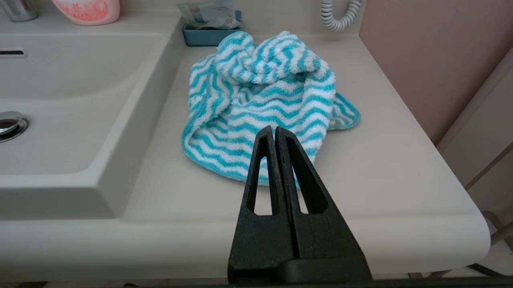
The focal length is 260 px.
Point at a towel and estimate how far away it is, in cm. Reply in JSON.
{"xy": [262, 85], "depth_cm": 34.1}
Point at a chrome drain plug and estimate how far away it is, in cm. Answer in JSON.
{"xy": [13, 123], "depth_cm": 43.2}
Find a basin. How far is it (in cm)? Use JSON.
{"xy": [86, 80], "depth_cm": 46.1}
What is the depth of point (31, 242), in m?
0.240
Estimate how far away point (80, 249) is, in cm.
24.1
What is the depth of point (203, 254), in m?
0.243
